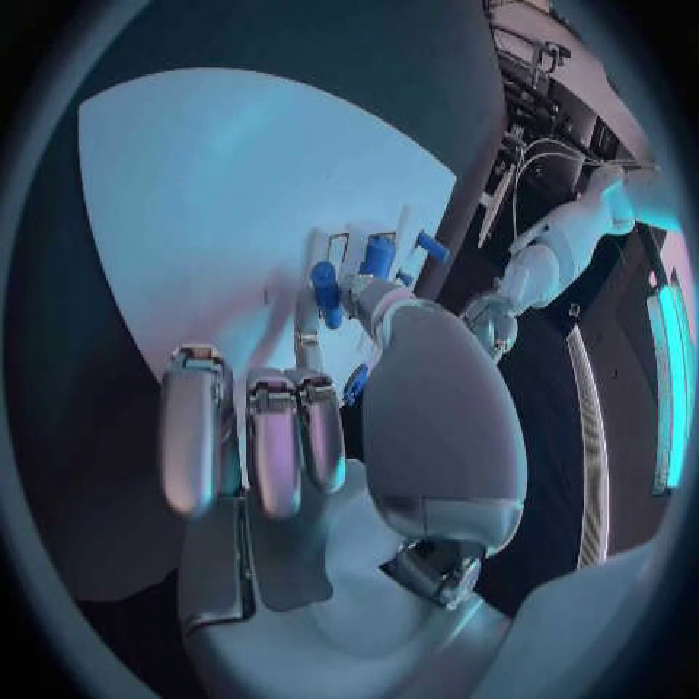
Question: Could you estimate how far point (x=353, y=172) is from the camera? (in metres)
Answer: 0.109 metres, roughly.

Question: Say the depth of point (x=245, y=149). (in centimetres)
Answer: 6.2 centimetres or so.

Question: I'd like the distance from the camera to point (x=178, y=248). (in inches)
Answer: Point (x=178, y=248) sits about 2.4 inches away.

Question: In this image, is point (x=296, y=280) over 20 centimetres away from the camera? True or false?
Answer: False.

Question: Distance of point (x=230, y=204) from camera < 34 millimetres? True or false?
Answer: False.

